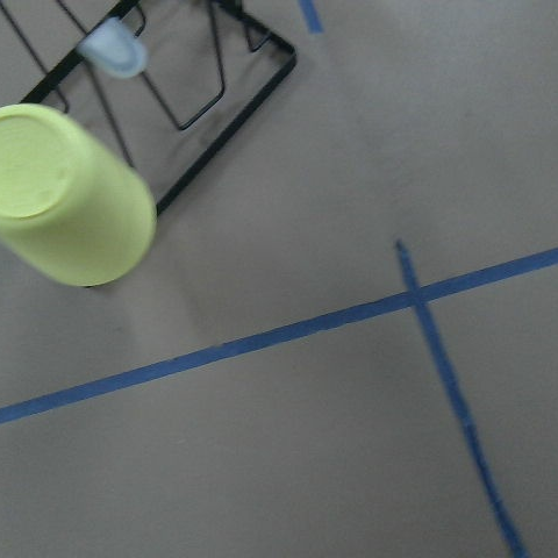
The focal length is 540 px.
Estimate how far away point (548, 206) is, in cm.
35.3
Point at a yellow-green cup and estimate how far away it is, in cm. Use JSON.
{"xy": [35, 179], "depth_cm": 22.5}
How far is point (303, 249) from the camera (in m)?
0.365
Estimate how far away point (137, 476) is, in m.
0.347
